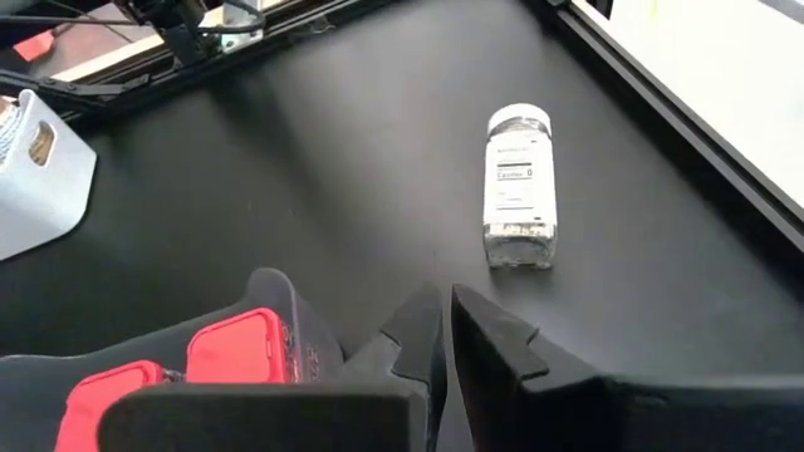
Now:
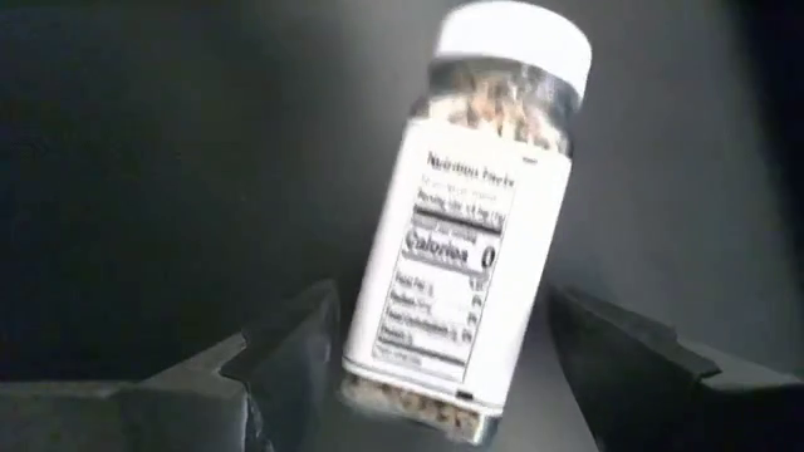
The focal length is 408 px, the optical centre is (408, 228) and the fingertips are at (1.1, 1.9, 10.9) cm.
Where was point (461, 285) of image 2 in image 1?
[522, 183]
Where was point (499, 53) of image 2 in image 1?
[512, 117]
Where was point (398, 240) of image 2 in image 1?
[495, 177]
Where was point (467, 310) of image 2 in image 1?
[528, 190]
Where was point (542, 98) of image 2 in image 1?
[532, 126]
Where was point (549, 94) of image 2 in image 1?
[535, 125]
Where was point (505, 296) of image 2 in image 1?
[541, 182]
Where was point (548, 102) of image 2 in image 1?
[535, 127]
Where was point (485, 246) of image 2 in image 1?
[527, 169]
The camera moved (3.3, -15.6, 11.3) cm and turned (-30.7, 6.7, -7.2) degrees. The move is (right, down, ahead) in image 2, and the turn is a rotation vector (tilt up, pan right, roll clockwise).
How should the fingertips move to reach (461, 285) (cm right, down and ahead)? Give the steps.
In image 1: (522, 183)
Lens distortion: small
Corrected for the turn = (522, 183) rotated by (30.7, -6.7, 7.2) degrees = (512, -56)
Shift in y = -56 - 285 = -341 px
Pixels from centre = -56 - 228 = -284 px
Depth = (focal length × move down - pixels from centre × move ahead) / shift = (408 × (-15.6) - (-284) × 11.3) / (-341) = (-6364.8 - (-3209.2)) / (-341) = -3155.6 / (-341) = 9.3 cm
Right of the camera = (x - centre x) × depth / focal length = (461 - 408) × 9.3 / 408 = 1.2 cm
Down from the camera = (y - centre y) × depth / focal length = (285 - 228) × 9.3 / 408 = 1.3 cm
Offset = (right, down, depth) - fingertips = (1.2, 1.3, 9.3) - (1.1, 1.9, 10.9) = (0.1, -0.6, -1.6) cm
Between the fingers? maybe
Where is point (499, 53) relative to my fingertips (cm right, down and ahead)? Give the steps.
In image 1: (512, 117)
Lens distortion: small
Corrected for the turn = (512, 117) rotated by (30.7, -6.7, 7.2) degrees = (524, -164)
Shift in y = -164 - 53 = -217 px
Pixels from centre = -164 - 228 = -392 px
Depth = (focal length × move down - pixels from centre × move ahead) / shift = (408 × (-15.6) - (-392) × 11.3) / (-217) = (-6364.8 - (-4429.6)) / (-217) = -1935.2 / (-217) = 8.9 cm
Right of the camera = (x - centre x) × depth / focal length = (499 - 408) × 8.9 / 408 = 2.0 cm
Down from the camera = (y - centre y) × depth / focal length = (53 - 228) × 8.9 / 408 = -3.8 cm
Offset = (right, down, depth) - fingertips = (2.0, -3.8, 8.9) - (1.1, 1.9, 10.9) = (0.9, -5.7, -2.0) cm
Between the fingers? no
